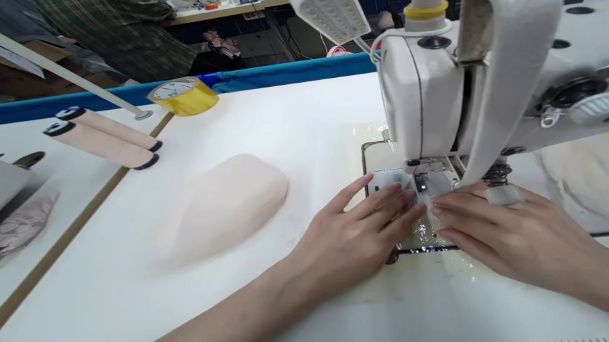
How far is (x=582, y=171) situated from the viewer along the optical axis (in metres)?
0.163

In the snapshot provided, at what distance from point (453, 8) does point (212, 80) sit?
0.631 meters

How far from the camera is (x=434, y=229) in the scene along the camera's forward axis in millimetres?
222

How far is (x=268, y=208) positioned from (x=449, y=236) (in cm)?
19.8

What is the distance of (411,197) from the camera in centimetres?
24.1

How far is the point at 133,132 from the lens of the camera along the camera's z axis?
44.3 cm

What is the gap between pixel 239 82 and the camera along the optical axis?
2.032ft

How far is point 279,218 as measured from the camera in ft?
0.984

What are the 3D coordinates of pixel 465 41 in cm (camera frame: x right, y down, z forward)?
(5.0, -5.4, 5.2)

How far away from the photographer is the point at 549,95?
0.176ft

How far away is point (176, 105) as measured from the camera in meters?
0.499

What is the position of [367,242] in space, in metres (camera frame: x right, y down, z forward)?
(0.053, 0.076, 0.190)

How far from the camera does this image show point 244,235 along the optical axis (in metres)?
0.290

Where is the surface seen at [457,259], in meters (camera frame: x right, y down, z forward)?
(0.144, 0.113, 0.200)
